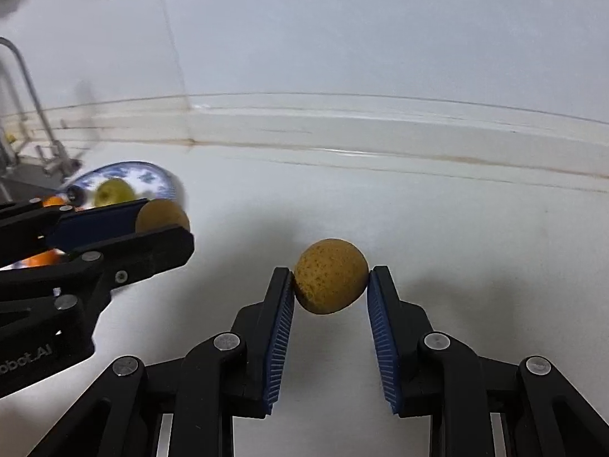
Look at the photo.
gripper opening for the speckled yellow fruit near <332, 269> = 2.6 cm
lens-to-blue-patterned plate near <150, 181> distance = 35.6 cm
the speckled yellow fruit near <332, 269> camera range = 11.4 cm
